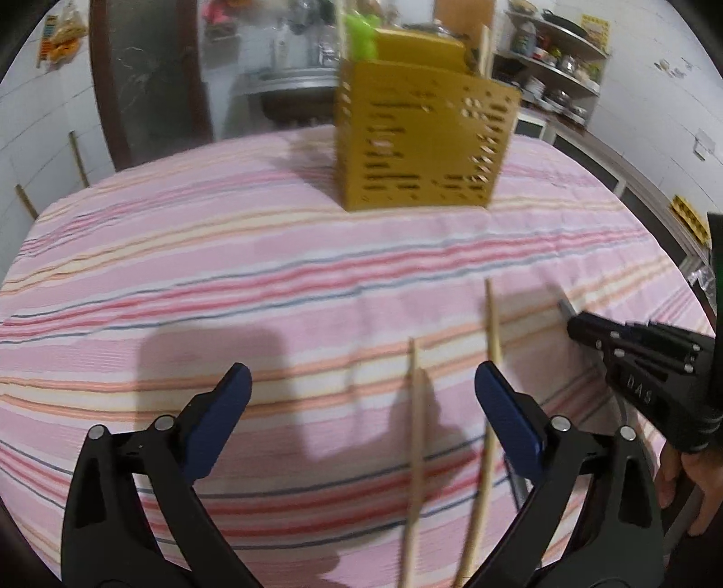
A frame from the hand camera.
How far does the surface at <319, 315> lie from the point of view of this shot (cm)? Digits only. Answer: 16.4
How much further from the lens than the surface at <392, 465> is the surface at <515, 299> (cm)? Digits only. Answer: 6.9
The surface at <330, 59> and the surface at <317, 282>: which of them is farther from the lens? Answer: surface at <330, 59>
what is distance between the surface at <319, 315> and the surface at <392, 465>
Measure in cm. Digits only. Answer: 9.4
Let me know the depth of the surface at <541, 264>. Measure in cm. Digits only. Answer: 21.0
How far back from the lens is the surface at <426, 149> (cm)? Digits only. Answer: 20.4
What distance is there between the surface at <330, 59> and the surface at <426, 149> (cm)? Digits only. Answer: 128.9
